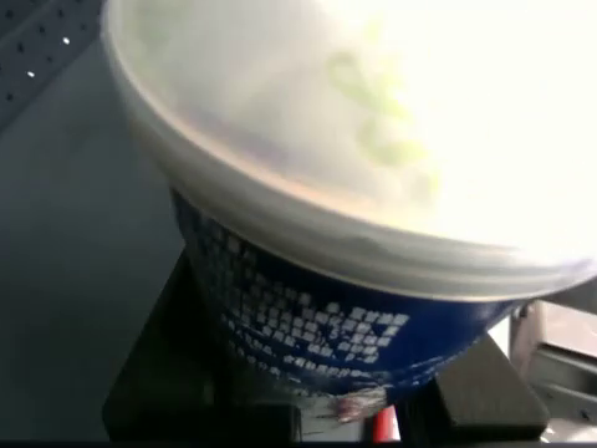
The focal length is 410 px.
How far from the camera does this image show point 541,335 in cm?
43.1

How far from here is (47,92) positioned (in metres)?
0.307

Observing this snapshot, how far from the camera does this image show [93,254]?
0.236 metres

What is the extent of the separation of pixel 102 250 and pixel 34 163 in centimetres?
8.8

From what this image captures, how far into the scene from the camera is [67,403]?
0.626 ft

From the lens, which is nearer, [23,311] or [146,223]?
[23,311]

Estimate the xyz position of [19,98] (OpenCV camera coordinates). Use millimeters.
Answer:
(-210, -94, 295)

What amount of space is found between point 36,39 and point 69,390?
266 millimetres

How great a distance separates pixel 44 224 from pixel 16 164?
0.185 ft

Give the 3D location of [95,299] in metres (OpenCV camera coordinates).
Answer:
(-0.114, 0.042, 0.222)

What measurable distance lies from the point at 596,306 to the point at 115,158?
19.74 inches

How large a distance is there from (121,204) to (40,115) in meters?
0.109

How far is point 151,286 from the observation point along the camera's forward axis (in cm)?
23.1

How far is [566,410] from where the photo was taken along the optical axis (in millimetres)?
439

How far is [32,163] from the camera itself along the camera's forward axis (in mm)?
265

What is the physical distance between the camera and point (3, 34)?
27.4cm

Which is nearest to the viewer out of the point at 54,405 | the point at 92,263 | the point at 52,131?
the point at 54,405

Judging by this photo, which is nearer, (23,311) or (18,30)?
(23,311)

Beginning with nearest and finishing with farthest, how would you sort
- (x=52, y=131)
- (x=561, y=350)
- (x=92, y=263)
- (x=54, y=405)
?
1. (x=54, y=405)
2. (x=92, y=263)
3. (x=52, y=131)
4. (x=561, y=350)

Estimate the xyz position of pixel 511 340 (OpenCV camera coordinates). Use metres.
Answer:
(0.236, 0.129, 0.469)

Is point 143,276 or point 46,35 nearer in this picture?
point 143,276

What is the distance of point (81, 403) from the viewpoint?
0.630 ft

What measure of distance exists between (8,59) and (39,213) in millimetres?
127
